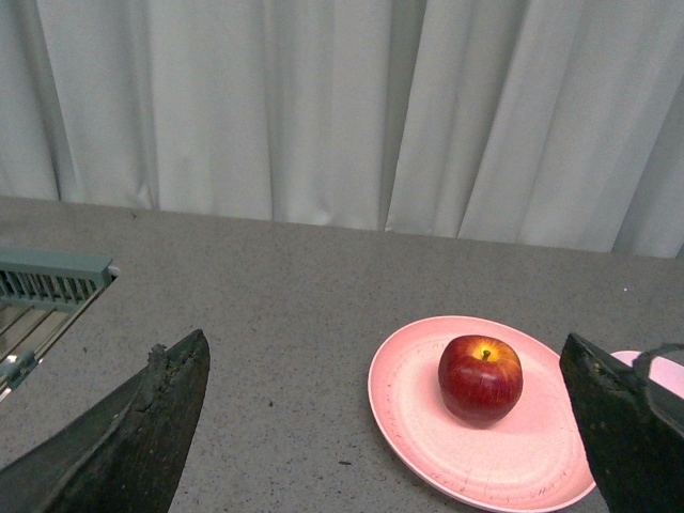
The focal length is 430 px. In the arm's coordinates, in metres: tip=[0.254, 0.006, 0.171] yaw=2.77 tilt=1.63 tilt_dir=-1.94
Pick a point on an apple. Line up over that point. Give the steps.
Apple: pixel (481, 369)
Going straight down, the gripper lands: below the picture
Gap right in the picture ~ 0.120 m
Gap up in the picture ~ 0.216 m
Picture right, in the arm's axes = (cos(yaw), sin(yaw)) = (cos(2.77), sin(2.77)) = (-0.932, 0.363)
Picture up, in the arm's axes = (-sin(yaw), cos(yaw)) = (-0.363, -0.932)
Move = gap right * picture right + gap up * picture up = 0.120 * (-0.932, 0.363) + 0.216 * (-0.363, -0.932) = (-0.190, -0.158) m
New position = tip + move = (0.254, 0.006) + (-0.190, -0.158) = (0.064, -0.152) m
Distance to move = sqrt((-0.190)**2 + (-0.158)**2) = 0.247 m
Lined up before moving (within 0.02 m)? 0.247 >= 0.02, so no
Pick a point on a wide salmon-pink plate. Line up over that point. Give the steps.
Wide salmon-pink plate: pixel (524, 464)
Going straight down, the gripper lands: below the picture
Gap right in the picture ~ 0.160 m
Gap up in the picture ~ 0.175 m
Picture right, in the arm's axes = (cos(yaw), sin(yaw)) = (cos(2.77), sin(2.77)) = (-0.932, 0.363)
Picture up, in the arm's axes = (-sin(yaw), cos(yaw)) = (-0.363, -0.932)
Move = gap right * picture right + gap up * picture up = 0.160 * (-0.932, 0.363) + 0.175 * (-0.363, -0.932) = (-0.213, -0.105) m
New position = tip + move = (0.254, 0.006) + (-0.213, -0.105) = (0.041, -0.099) m
Distance to move = sqrt((-0.213)**2 + (-0.105)**2) = 0.237 m
Lined up before moving (within 0.02 m)? 0.237 >= 0.02, so no
